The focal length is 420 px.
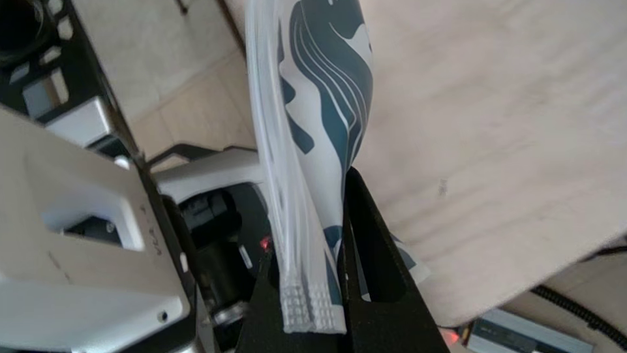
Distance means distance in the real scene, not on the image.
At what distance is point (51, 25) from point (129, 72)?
2.569ft

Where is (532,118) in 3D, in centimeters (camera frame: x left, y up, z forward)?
(-12.7, 3.4, 25.1)

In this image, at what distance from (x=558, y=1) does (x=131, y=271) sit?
37.4 centimetres

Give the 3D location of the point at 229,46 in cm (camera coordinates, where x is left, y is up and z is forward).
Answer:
(24.8, 38.2, 122.0)

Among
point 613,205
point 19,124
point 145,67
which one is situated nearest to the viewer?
point 613,205

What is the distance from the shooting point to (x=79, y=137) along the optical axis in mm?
485

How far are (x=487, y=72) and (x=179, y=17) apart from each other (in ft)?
4.019

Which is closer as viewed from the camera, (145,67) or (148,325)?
(148,325)

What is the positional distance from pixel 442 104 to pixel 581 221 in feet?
0.325

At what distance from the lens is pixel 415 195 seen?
25.3cm

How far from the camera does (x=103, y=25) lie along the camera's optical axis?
134.2 cm

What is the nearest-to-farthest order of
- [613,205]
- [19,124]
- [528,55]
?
1. [613,205]
2. [528,55]
3. [19,124]

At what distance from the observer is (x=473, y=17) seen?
0.897ft

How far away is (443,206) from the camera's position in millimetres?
248

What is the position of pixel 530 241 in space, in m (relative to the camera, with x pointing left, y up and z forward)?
(-0.118, -0.036, 0.235)

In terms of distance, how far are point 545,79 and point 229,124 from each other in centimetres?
97.7

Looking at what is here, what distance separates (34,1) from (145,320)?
17.22 inches

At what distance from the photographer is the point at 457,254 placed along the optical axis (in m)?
0.241

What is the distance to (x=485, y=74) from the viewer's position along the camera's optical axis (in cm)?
26.3

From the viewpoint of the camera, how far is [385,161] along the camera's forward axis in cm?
26.1

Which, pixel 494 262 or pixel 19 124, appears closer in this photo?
pixel 494 262

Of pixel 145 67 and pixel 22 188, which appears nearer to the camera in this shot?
pixel 22 188

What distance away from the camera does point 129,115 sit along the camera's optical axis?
1237 millimetres
